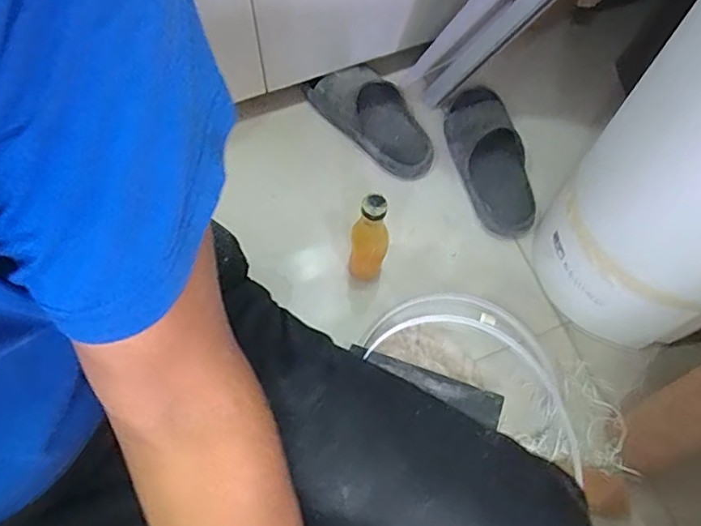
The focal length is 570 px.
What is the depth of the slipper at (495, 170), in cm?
92.0
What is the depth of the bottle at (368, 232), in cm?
79.1
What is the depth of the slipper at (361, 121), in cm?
96.3
